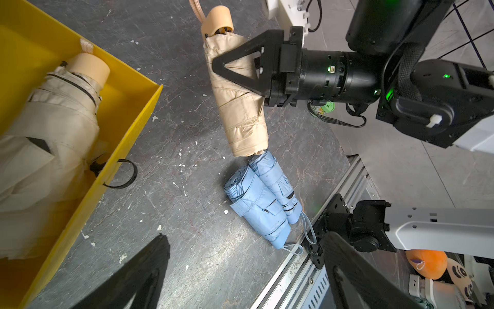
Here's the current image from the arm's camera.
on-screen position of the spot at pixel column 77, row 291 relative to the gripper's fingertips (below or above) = below
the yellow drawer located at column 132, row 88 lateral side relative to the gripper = left
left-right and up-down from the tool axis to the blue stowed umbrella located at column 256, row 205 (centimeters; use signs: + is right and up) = (2, -14)
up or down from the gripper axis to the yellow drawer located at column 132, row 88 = up
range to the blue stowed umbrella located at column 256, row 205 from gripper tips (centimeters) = 23
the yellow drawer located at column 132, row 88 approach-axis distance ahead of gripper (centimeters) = 15
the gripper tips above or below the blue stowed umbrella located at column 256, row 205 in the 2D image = below
